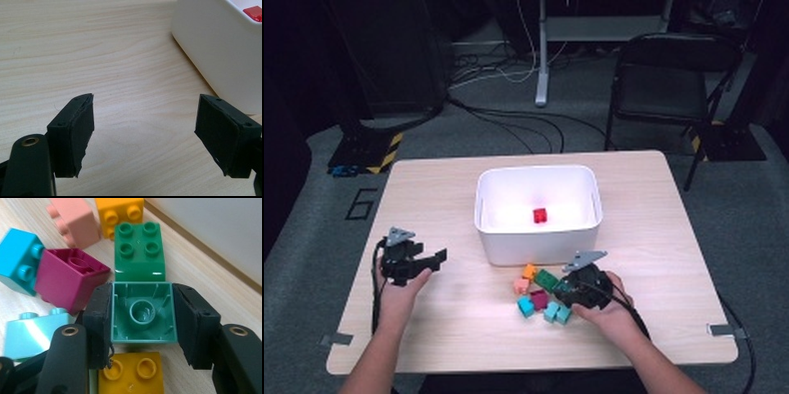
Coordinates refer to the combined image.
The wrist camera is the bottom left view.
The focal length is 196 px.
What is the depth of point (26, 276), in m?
0.118
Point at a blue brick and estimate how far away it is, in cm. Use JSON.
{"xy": [12, 262], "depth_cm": 11.3}
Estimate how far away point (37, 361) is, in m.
0.064
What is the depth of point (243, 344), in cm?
6.1
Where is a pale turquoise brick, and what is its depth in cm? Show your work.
Position in the image: (33, 333)
Opposite edges: (4, 347), (68, 315)
Size in the image = √((68 - 4)² + (347 - 315)²) = 72 px
Physical size ≈ 3.3 cm
Depth = focal length · physical size / size in the image = 196 · 3.3 / 72 = 9.0 cm
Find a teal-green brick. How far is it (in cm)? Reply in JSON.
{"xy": [142, 312], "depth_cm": 10.1}
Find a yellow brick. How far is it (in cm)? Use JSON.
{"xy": [132, 373], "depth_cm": 9.5}
